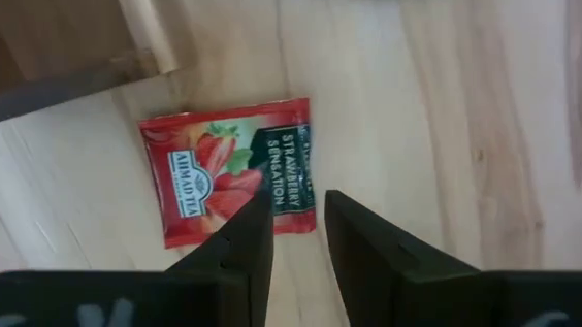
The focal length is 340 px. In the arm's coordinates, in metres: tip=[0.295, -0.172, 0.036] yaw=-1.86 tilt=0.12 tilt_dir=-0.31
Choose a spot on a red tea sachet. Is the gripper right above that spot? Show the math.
Red tea sachet: pixel (228, 155)
Where the gripper would land: (290, 161)
Gap right in the image ≈ -0.027 m
Gap up in the image ≈ 0.002 m
Image right, in the arm's axes = (cos(yaw), sin(yaw)) = (cos(-1.86), sin(-1.86)) = (-0.285, -0.958)
Image up, in the arm's axes = (-sin(yaw), cos(yaw)) = (0.958, -0.285)
Move = gap right × image right + gap up × image up = -0.027 × (-0.285, -0.958) + 0.002 × (0.958, -0.285) = (0.010, 0.025) m
Target = tip + move = (0.295, -0.172) + (0.010, 0.025) = (0.305, -0.147) m
Length of the move = √(0.010² + 0.025²) = 0.027 m
Lined up (within 0.02 m)? 0.027 ≥ 0.02, so no
